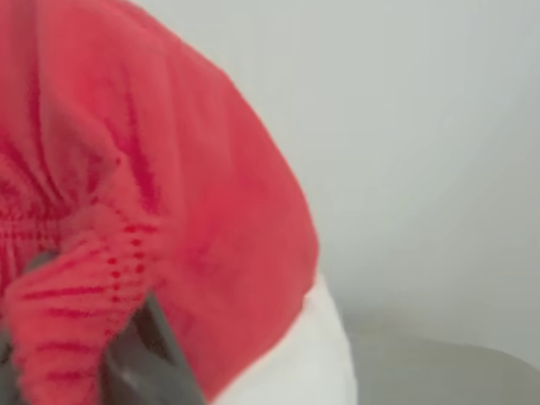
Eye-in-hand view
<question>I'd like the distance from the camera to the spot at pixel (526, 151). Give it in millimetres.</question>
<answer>I'd say 792 millimetres.</answer>
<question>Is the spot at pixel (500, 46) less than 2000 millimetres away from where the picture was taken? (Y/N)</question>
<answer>Y</answer>
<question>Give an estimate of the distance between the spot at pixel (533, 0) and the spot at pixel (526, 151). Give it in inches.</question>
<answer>Around 7.5 inches, point to point.</answer>
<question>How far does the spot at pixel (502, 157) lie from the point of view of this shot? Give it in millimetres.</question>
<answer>Somewhere near 783 millimetres.</answer>
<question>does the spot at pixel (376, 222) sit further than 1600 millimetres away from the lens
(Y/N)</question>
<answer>N</answer>
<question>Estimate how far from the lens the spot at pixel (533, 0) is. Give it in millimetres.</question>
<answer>656 millimetres from the camera.</answer>
